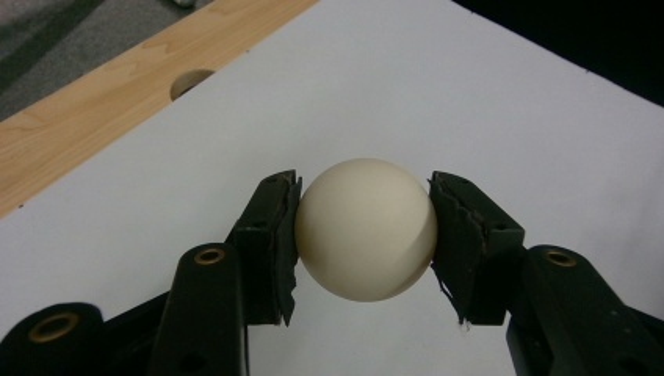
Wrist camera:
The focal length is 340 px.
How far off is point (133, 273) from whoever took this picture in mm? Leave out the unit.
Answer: 202
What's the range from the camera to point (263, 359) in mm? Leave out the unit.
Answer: 186
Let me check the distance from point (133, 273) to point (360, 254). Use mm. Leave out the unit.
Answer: 174
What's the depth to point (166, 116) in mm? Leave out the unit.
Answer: 258
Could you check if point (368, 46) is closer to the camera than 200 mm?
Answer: No
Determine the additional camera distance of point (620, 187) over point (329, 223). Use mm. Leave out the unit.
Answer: 172
